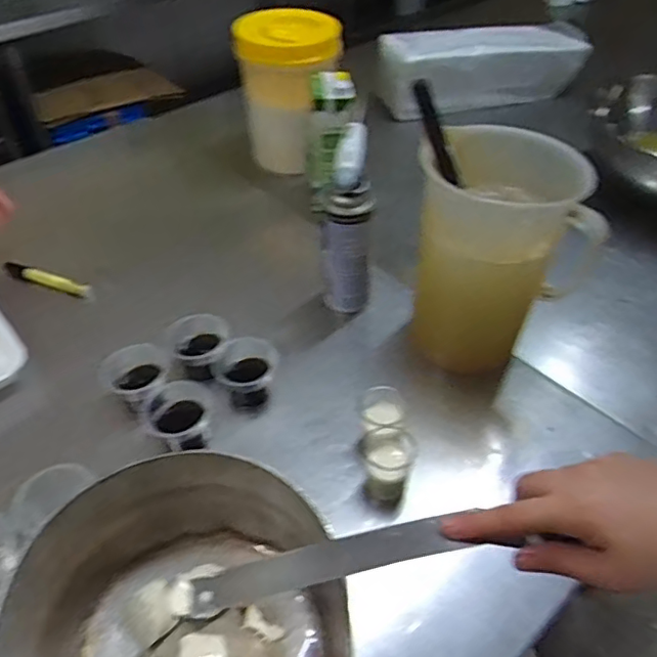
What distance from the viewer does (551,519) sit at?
1.145 ft

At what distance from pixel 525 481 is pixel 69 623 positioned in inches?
15.24

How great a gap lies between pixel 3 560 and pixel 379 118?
3.578 ft

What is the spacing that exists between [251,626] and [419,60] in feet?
3.190

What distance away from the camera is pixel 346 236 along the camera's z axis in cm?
71.3

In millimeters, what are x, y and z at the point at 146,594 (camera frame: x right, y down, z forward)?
(-160, 234, 515)

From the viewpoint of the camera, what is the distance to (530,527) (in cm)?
35.5

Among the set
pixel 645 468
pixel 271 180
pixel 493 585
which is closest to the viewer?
pixel 645 468

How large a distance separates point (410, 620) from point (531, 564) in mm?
195

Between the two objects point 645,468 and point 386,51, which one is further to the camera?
point 386,51

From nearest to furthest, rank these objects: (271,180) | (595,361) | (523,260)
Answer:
1. (523,260)
2. (595,361)
3. (271,180)

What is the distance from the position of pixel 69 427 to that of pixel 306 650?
372mm

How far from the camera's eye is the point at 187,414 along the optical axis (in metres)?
0.651

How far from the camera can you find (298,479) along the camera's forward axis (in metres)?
0.615

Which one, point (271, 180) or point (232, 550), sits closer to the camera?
point (232, 550)

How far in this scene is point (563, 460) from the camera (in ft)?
2.222

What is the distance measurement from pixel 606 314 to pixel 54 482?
0.725m

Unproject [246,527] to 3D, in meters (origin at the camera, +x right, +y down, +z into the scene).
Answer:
(-0.077, 0.186, 0.547)

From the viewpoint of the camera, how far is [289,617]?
0.506 meters

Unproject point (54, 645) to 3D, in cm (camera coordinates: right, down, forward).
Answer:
(-21.8, 25.2, 46.5)

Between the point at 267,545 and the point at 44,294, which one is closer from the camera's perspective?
the point at 267,545

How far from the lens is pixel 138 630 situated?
50.0 cm

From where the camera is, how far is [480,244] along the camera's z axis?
0.600m
